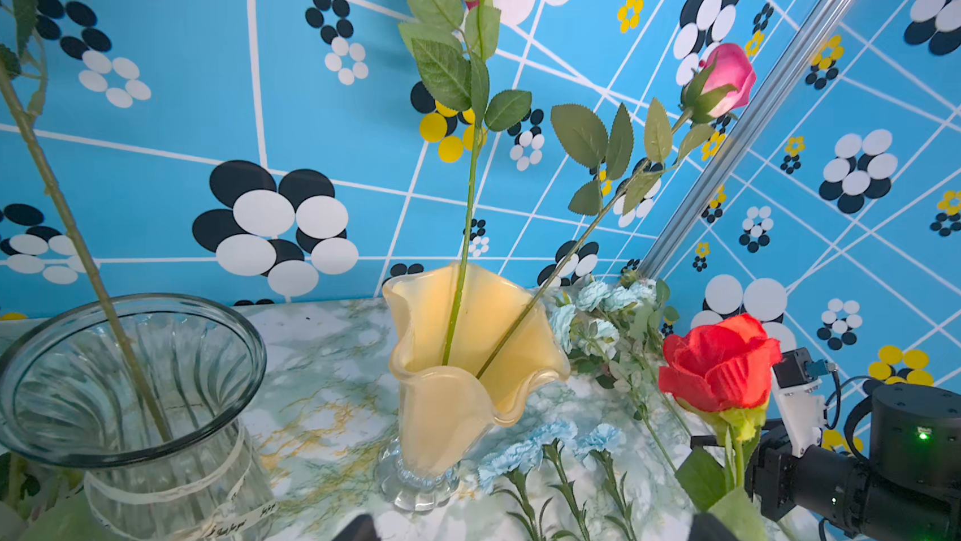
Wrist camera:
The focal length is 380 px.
**Question:** If the gripper was sweeping leftward in the camera view to line up with the vase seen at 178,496 and stopped now, which describes its error, stopped short or overshot?
[a] stopped short
[b] overshot
**Answer:** [a]

**Question:** To back off from the red rose seen at 718,373, should the gripper head left or right in the camera's view?
[a] right
[b] left
**Answer:** [b]

**Question:** If the vase were mistakenly moved to exactly where the red rose seen at 718,373 is, would it shift to the right or left?
[a] right
[b] left
**Answer:** [a]

